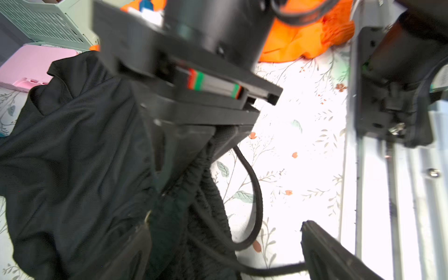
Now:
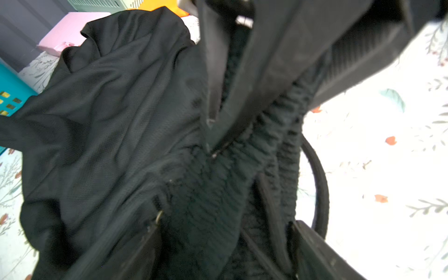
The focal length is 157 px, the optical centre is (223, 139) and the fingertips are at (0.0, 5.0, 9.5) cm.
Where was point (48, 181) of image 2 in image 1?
[36, 218]
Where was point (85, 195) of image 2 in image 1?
[76, 226]
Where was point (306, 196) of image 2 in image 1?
[247, 197]
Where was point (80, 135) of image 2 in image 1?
[62, 172]
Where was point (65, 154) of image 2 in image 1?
[50, 191]
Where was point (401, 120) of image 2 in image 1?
[300, 141]
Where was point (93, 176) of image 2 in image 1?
[81, 209]
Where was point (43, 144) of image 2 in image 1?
[25, 185]
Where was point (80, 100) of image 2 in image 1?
[55, 138]
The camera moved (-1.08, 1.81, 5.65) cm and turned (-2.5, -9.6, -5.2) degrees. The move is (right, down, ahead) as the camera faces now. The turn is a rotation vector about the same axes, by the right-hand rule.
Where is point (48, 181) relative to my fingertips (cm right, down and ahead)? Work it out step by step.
Match in image 1: (36, 218)
Lens distortion: small
Corrected for the turn = (36, 218) rotated by (2.5, 9.6, 5.2) degrees = (87, 185)
Shift in x = 87 - 48 = 39 px
Pixels from centre = 87 - 223 = -136 px
Depth = (focal length * move right - pixels from centre * move ahead) / shift = (157 * (-1.08) - (-136) * 5.65) / 39 = (-169.56 - (-768.4)) / 39 = 598.84 / 39 = 15.4 cm
Right of the camera ~ -17.3 cm
Down from the camera ~ 3.9 cm
From the fingertips = (right, down, depth) - fingertips = (-17.3, 3.9, 15.4) - (0.0, 5.0, 9.5) = (-17.3, -1.1, 5.9) cm
Would closing now pinch that exact spot? no
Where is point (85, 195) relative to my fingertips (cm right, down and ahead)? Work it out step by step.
Match in image 1: (76, 226)
Lens distortion: small
Corrected for the turn = (76, 226) rotated by (2.5, 9.6, 5.2) degrees = (116, 197)
Shift in x = 116 - 85 = 31 px
Pixels from centre = 116 - 223 = -107 px
Depth = (focal length * move right - pixels from centre * move ahead) / shift = (157 * (-1.08) - (-107) * 5.65) / 31 = (-169.56 - (-604.55)) / 31 = 434.99 / 31 = 14.0 cm
Right of the camera ~ -12.4 cm
Down from the camera ~ 4.7 cm
From the fingertips = (right, down, depth) - fingertips = (-12.4, 4.7, 14.0) - (0.0, 5.0, 9.5) = (-12.4, -0.3, 4.5) cm
Would closing now pinch that exact spot? no
